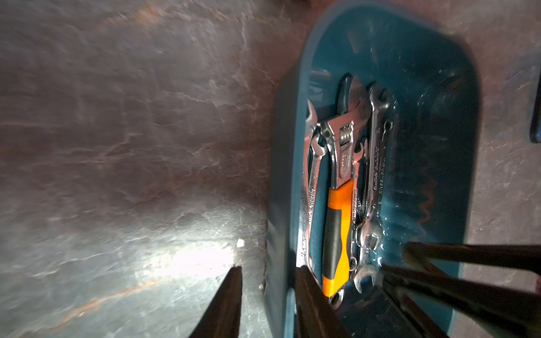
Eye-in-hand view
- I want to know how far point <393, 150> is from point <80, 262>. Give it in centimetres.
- It comes to 27 cm.
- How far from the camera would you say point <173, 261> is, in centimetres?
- I'd say 14 cm.
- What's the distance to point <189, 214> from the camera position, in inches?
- About 5 in.
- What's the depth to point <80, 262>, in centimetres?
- 12 cm, roughly.
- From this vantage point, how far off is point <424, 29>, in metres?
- It's 0.12 m away.
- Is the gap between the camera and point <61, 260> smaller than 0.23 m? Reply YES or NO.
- YES
